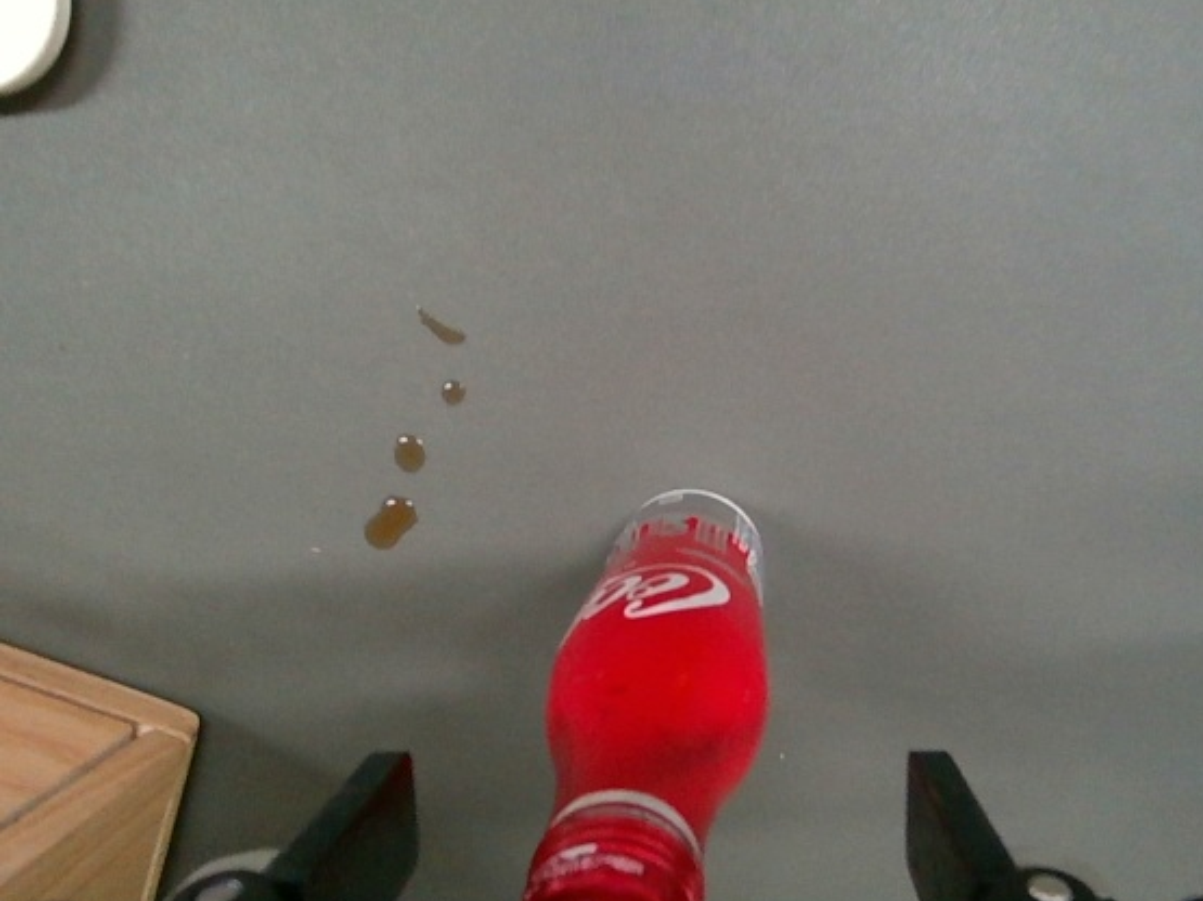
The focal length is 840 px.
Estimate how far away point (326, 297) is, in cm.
28.6
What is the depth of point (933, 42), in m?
0.26
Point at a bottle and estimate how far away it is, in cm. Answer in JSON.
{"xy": [649, 774], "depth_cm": 14.9}
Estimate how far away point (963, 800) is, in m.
0.12
